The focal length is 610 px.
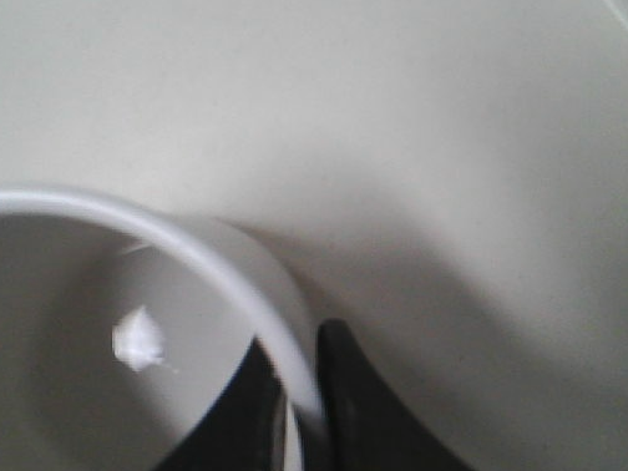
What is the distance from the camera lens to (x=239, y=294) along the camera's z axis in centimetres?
12.9

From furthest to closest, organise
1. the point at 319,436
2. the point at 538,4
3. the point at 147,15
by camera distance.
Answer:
the point at 147,15, the point at 538,4, the point at 319,436

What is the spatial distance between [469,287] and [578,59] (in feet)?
0.230

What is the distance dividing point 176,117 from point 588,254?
0.418 ft

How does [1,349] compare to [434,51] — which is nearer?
[1,349]

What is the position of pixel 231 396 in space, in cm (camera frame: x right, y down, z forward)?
(-1.2, 2.3, 8.8)

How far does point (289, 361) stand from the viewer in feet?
0.319

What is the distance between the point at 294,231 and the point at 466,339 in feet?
0.190

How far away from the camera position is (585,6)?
17.1 cm

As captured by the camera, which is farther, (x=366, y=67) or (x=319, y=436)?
(x=366, y=67)

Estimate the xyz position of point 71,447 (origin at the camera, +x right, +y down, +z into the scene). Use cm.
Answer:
(-6.5, 5.7, 16.7)

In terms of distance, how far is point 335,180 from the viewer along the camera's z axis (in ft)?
0.600

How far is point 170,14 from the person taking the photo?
19.4 cm

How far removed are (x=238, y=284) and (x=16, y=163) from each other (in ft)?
0.338

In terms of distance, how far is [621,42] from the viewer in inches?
6.66

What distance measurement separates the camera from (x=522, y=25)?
0.571 feet

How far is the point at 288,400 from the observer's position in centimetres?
9.3

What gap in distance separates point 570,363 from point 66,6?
7.47 inches

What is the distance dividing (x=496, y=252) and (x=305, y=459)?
0.101 metres

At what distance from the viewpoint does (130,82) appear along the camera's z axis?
19.6cm

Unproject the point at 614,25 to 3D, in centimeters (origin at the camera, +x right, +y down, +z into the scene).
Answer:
(8.3, -5.8, 17.0)

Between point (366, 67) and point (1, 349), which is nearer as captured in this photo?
point (1, 349)

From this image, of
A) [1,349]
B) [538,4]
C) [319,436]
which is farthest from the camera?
[538,4]
